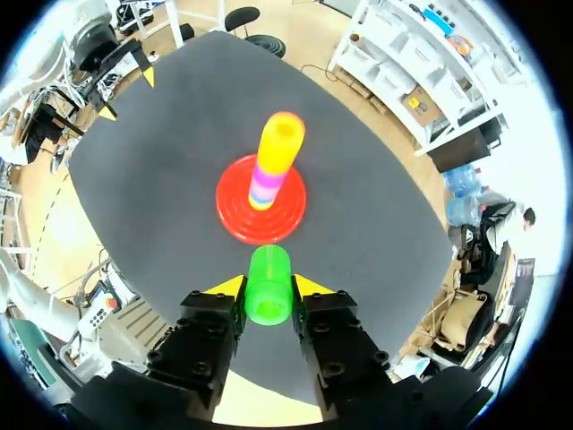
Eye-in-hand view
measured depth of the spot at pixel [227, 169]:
348 millimeters
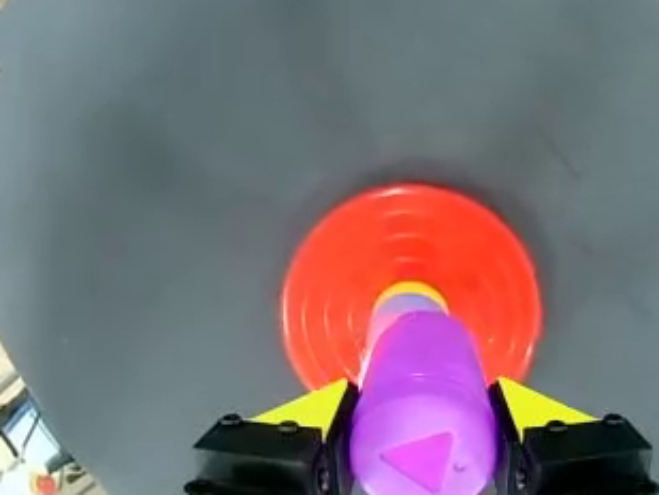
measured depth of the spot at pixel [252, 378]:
320 millimeters
